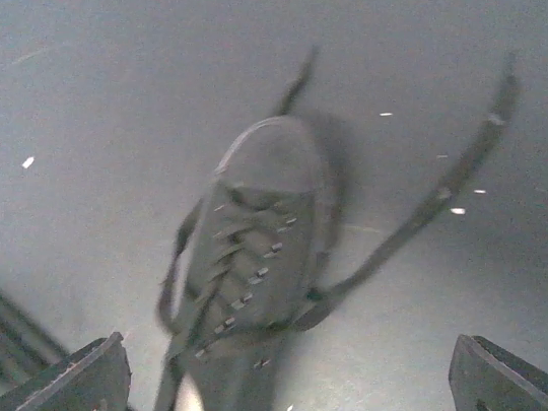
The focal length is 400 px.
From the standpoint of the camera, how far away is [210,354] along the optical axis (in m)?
0.205

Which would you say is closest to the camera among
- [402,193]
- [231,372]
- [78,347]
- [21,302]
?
[231,372]

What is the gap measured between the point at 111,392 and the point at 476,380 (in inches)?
3.06

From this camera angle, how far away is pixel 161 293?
29.6cm

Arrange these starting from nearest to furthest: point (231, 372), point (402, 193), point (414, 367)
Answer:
point (231, 372)
point (414, 367)
point (402, 193)

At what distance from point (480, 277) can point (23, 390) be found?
0.233 m

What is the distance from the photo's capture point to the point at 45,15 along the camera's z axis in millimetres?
406

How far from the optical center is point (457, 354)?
8.9 cm

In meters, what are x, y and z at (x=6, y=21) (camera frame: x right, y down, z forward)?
(-0.282, -0.193, 0.424)

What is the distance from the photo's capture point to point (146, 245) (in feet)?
1.015

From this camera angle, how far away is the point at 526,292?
0.222 m

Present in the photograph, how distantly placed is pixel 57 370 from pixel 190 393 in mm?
146

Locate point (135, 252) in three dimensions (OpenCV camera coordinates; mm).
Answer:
(-109, 37, 312)

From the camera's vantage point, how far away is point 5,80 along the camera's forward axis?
405 millimetres

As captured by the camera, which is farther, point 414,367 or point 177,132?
point 177,132

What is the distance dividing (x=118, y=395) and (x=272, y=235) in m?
0.145

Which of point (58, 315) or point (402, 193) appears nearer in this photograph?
point (402, 193)

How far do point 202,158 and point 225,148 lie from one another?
0.021 m

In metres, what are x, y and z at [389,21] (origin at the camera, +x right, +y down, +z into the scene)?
(0.082, -0.130, 0.284)

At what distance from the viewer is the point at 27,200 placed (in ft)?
1.183

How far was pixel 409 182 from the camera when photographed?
10.09 inches

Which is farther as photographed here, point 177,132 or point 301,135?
point 177,132

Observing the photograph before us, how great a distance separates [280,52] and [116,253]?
20.4 cm
